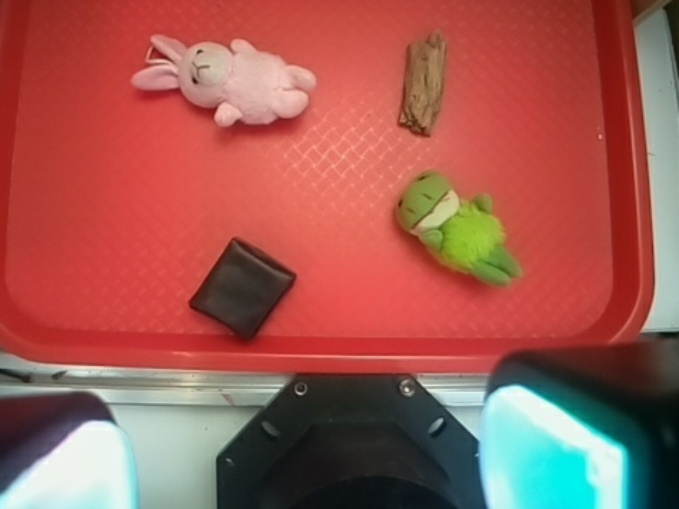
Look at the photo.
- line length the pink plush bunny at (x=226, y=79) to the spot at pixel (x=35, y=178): 6 inches
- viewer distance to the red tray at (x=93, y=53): 12 inches
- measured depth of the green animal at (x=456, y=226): 11 inches
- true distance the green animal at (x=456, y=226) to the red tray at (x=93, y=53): 10 inches
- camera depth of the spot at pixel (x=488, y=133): 12 inches
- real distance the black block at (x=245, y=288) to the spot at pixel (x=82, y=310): 4 inches
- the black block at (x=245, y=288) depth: 11 inches
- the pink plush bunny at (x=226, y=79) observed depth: 11 inches
